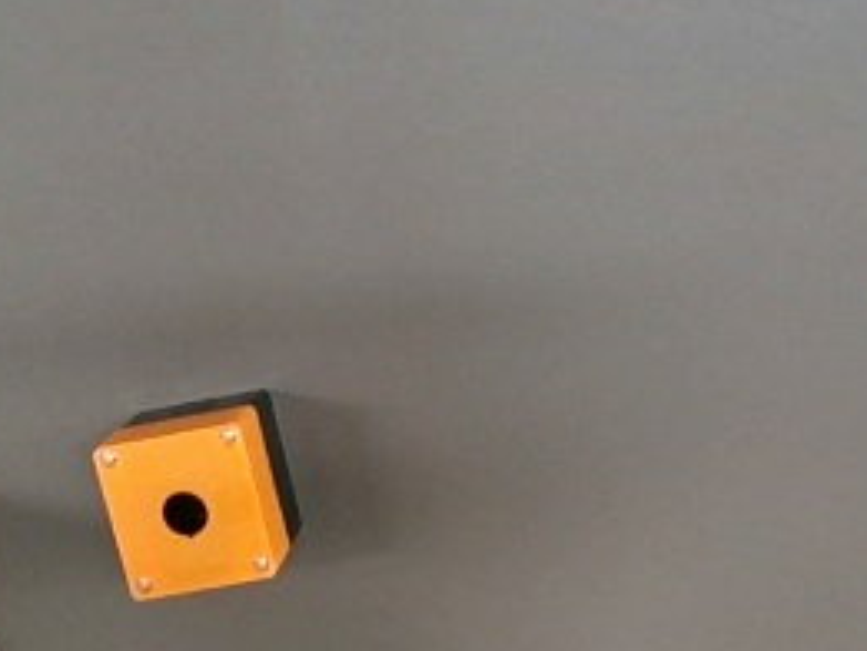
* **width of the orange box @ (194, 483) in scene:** 9 cm
